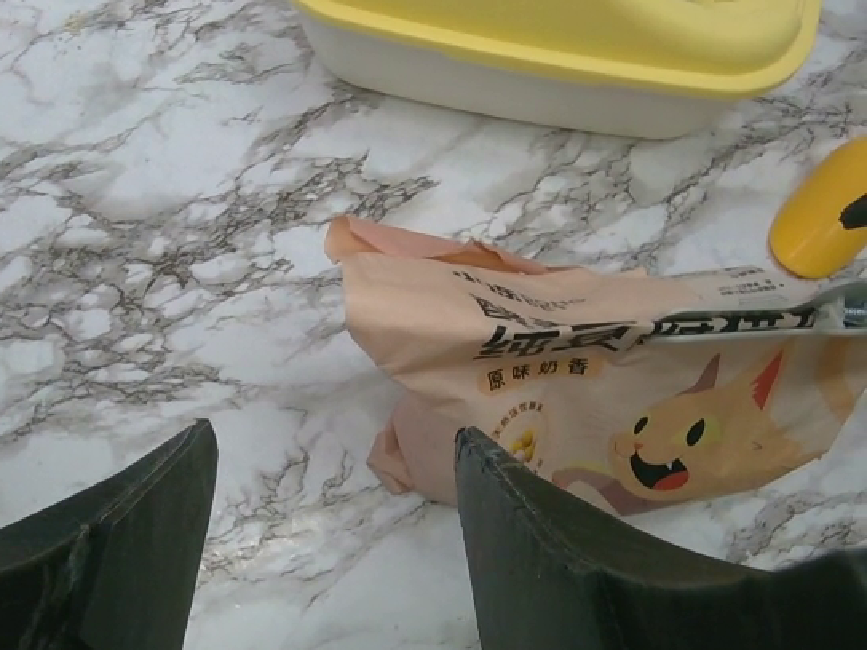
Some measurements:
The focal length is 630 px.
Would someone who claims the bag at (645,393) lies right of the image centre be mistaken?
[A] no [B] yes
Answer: [A] no
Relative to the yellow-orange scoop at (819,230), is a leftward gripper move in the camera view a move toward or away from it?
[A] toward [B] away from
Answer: [B] away from
